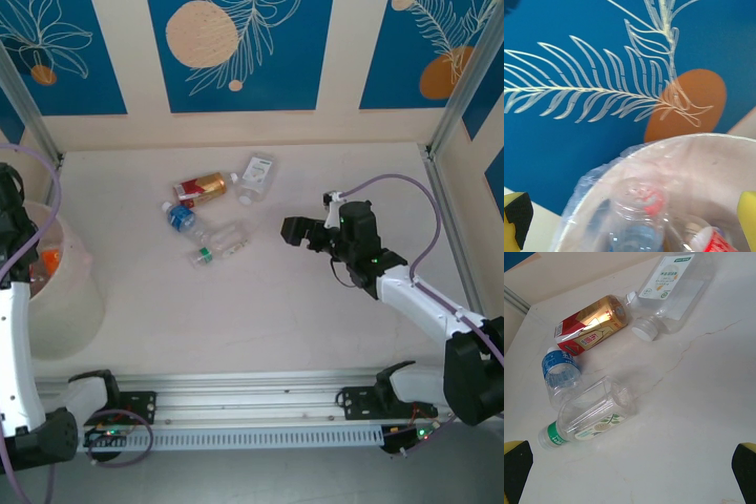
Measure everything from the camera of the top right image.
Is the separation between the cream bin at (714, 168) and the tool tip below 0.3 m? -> Yes
